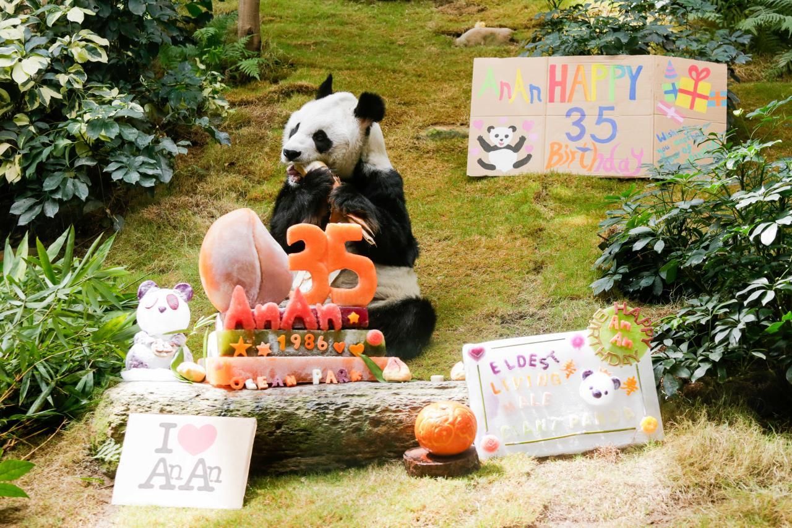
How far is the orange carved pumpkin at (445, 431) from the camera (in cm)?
313.1
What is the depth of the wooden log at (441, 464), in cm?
316.0
